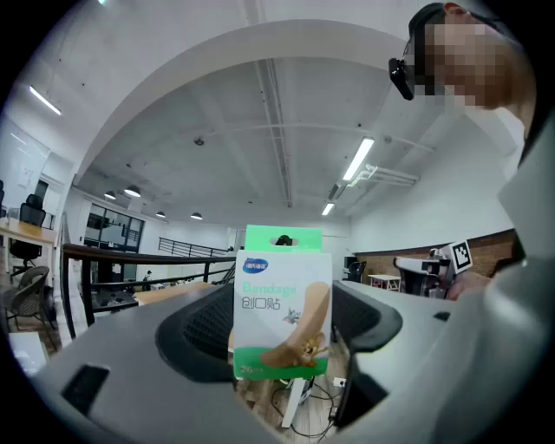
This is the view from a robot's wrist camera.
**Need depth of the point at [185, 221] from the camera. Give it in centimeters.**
roughly 683.4 cm

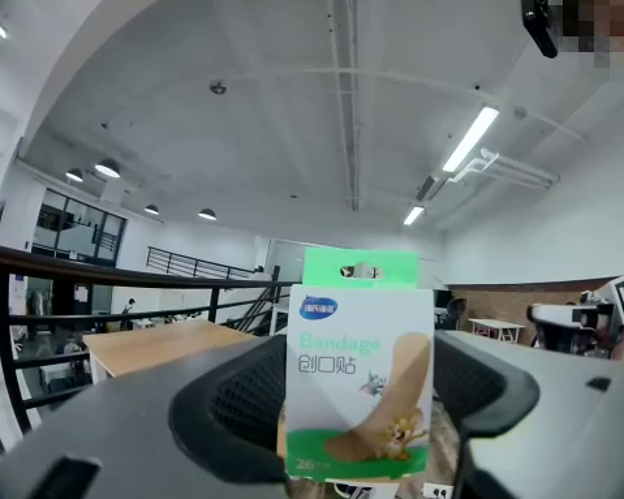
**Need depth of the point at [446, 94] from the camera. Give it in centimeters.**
roughly 159.4 cm

